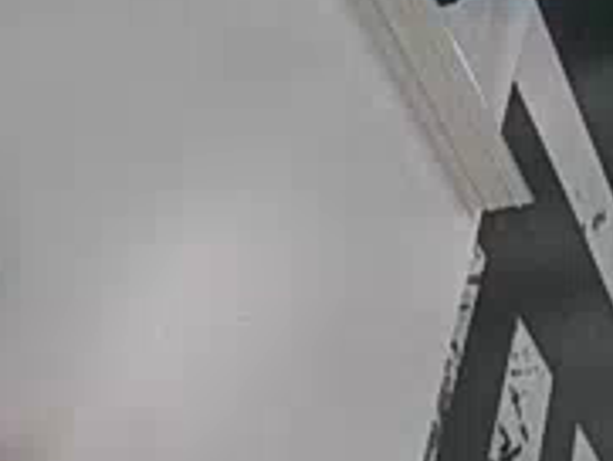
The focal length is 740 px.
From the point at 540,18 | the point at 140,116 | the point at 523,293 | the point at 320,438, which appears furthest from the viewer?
the point at 540,18

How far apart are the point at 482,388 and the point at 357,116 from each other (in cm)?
211.3

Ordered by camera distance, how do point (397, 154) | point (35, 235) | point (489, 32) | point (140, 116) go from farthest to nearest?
1. point (489, 32)
2. point (397, 154)
3. point (140, 116)
4. point (35, 235)

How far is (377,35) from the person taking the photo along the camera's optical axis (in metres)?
0.49

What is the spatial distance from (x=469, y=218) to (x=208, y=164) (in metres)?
0.29

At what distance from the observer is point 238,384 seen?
0.34 metres

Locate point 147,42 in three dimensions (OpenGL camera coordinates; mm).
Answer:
(-70, 82, -318)

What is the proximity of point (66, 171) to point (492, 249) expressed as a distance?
8.100 ft

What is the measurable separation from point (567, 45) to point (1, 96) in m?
3.74

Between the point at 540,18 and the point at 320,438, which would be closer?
the point at 320,438

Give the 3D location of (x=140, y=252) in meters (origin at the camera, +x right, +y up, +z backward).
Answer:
(-0.069, -0.009, -0.298)

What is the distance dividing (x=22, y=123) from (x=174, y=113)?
0.08 m

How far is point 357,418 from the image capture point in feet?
1.38

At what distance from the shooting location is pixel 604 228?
3.82 metres

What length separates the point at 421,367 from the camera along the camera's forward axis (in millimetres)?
488

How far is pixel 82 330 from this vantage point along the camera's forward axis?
0.880 feet

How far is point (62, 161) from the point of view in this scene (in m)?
0.27

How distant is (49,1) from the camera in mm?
276

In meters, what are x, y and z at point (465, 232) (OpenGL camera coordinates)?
(0.116, -0.002, -0.569)

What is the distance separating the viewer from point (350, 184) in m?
0.44

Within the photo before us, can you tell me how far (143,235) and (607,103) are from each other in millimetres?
4224

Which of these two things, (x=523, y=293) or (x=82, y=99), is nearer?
(x=82, y=99)
